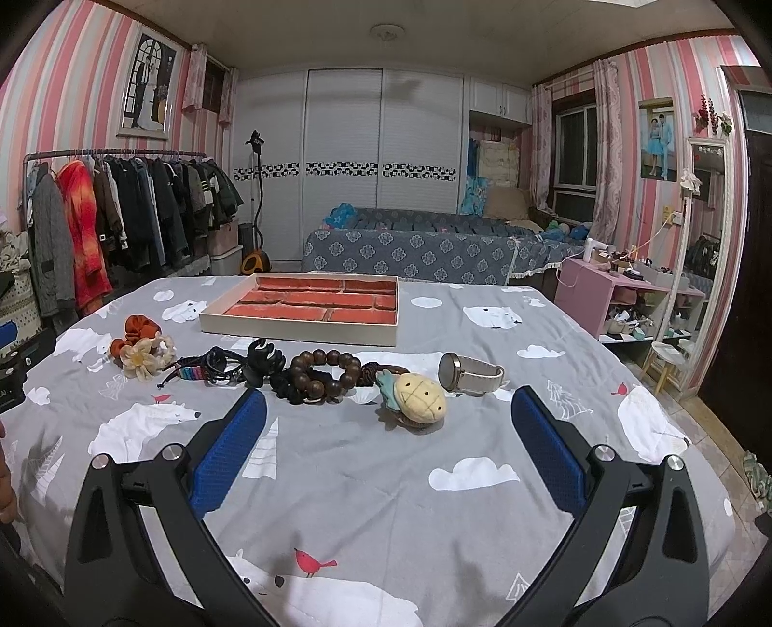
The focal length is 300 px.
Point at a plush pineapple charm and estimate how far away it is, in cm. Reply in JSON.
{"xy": [416, 397], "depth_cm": 26.5}
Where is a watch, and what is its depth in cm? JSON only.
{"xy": [459, 373], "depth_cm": 32.5}
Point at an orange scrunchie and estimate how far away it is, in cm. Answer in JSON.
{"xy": [140, 327], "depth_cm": 35.6}
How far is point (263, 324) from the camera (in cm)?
42.7
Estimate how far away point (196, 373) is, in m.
0.316
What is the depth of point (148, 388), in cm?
28.4
